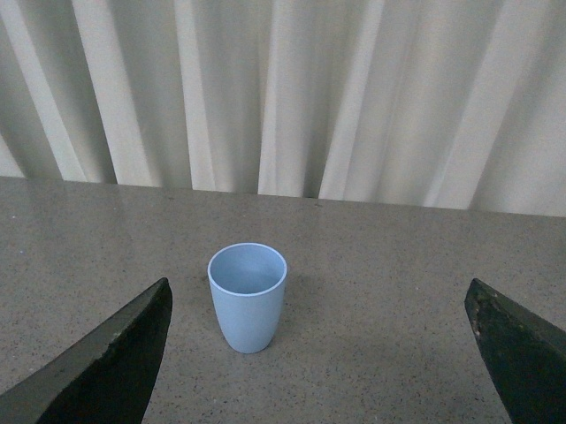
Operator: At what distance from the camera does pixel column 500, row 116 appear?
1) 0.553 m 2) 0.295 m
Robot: 1
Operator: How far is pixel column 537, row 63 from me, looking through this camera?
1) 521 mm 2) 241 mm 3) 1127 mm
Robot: 1
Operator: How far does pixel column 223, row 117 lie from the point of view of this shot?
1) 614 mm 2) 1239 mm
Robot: 1
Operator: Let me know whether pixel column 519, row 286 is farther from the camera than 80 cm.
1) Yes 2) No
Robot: 2
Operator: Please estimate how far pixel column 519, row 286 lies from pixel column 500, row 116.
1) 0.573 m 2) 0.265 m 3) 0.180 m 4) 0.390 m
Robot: 2
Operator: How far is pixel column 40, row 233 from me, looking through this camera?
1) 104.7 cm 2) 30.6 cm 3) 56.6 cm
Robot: 3
